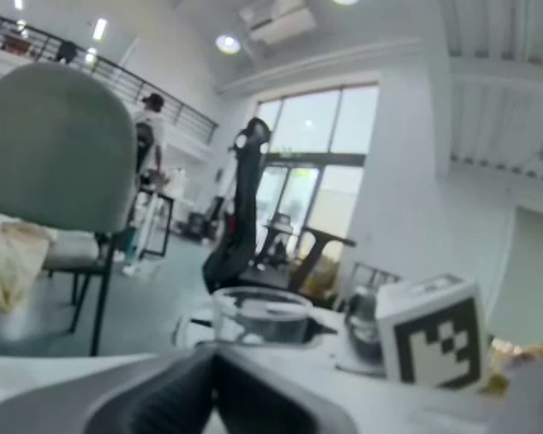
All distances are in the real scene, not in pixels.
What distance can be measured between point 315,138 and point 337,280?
115.64 inches

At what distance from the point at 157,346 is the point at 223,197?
4.612 m

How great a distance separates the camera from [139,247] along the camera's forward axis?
203.4cm

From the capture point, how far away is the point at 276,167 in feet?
17.408

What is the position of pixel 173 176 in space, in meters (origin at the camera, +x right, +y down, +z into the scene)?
(-1.042, -0.461, 2.287)

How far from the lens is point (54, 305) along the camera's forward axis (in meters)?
0.680

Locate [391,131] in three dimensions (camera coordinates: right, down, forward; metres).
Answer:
(2.017, -1.400, 3.635)

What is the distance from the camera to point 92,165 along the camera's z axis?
0.315 meters

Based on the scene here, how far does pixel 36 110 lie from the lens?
0.212m

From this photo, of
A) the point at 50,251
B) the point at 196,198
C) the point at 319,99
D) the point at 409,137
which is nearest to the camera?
the point at 50,251

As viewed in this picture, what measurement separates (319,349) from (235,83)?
264.81 inches

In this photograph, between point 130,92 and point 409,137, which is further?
point 130,92

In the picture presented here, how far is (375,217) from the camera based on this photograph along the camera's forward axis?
11.490 ft

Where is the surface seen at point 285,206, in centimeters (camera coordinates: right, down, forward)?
(29.1, -22.4, 490.4)

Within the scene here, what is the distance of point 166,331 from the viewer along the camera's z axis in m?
0.961

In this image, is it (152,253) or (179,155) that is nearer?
(152,253)

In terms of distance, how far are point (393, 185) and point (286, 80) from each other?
361.7 centimetres

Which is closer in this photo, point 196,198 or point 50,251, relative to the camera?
point 50,251

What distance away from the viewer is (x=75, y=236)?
1.608 feet

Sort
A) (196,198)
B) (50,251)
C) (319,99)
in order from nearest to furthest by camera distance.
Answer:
(50,251), (319,99), (196,198)

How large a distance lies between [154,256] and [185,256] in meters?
0.624

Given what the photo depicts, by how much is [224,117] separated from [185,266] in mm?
5147

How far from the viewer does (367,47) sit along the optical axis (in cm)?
383.3
